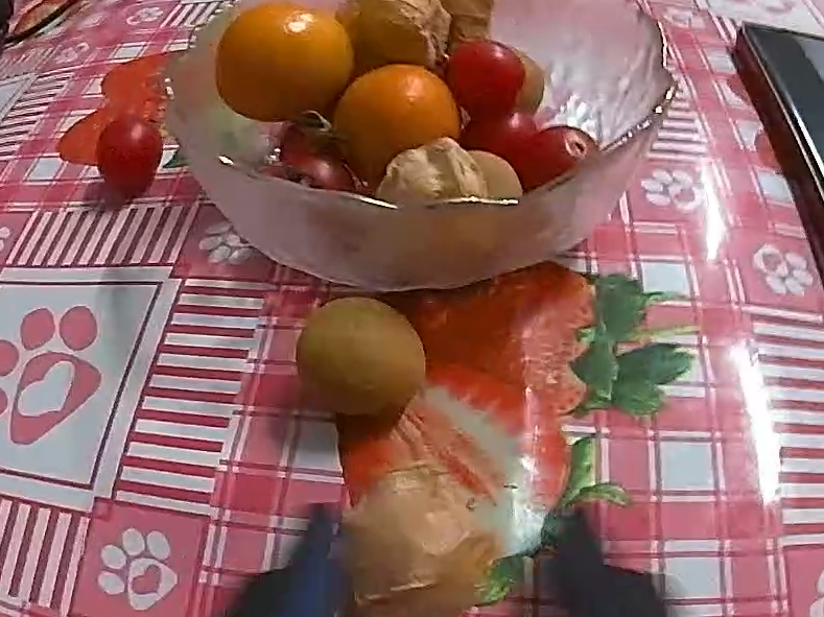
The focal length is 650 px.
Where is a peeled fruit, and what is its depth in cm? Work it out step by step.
Pixel: (362, 362)
Opposite edges: (297, 356), (424, 356)
Span in the image = 424 - 297 = 127 px
True span ≈ 2.6 cm
Distance = focal length × true span / span in the image = 650 × 2.6 / 127 = 13.3 cm
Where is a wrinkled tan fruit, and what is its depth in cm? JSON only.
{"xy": [501, 179], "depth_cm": 14.4}
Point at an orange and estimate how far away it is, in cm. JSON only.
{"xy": [286, 56], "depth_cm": 14.7}
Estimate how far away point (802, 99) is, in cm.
19.5
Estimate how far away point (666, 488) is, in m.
0.131
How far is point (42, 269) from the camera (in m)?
0.170
